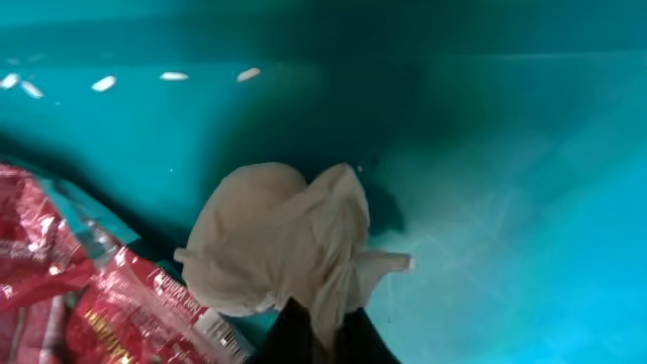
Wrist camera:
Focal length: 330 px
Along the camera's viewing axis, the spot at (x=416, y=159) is 0.088 m out.
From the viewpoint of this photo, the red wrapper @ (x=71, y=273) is 0.103 m away.
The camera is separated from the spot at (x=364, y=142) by 0.088 m.
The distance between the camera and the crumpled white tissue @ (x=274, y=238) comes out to 0.085 m.
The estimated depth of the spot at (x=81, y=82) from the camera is 0.093 m.
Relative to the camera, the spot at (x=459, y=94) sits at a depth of 0.079 m.
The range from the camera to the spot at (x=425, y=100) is 0.081 m.
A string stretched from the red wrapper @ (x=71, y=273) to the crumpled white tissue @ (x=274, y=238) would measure 0.071 m.
